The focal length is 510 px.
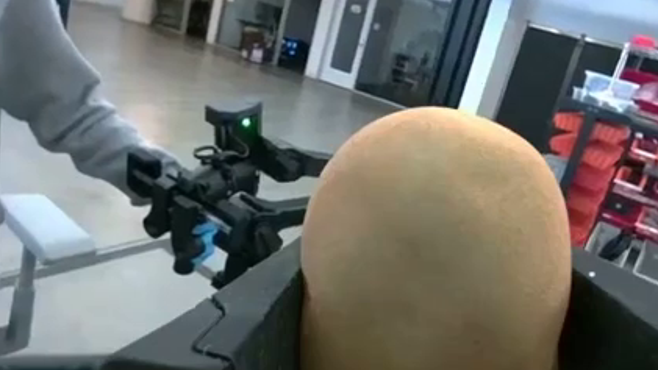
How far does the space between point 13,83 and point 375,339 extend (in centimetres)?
66.7

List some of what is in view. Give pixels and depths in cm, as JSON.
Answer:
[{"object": "grey sleeve", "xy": [46, 85], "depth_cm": 62.6}]

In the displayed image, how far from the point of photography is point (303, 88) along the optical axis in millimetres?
5226

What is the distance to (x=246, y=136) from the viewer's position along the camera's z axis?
724 millimetres

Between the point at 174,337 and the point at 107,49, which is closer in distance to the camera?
the point at 174,337

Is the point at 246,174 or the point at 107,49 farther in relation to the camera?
the point at 107,49

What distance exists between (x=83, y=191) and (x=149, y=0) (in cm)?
292.4

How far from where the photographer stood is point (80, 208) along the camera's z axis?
9.654ft

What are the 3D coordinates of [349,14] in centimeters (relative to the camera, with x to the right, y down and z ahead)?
(21.2, -172.9, 505.0)

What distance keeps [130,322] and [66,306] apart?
268mm

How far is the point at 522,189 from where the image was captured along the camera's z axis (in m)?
0.078

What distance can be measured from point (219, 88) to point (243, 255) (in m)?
4.346

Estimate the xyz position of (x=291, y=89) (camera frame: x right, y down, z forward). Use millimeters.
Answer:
(-373, -976, 5168)

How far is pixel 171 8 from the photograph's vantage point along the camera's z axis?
17.563 feet

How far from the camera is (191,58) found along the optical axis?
17.191 ft

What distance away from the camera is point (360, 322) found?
3.07 inches

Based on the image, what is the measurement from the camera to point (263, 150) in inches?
29.34

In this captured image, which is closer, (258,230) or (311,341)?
(311,341)
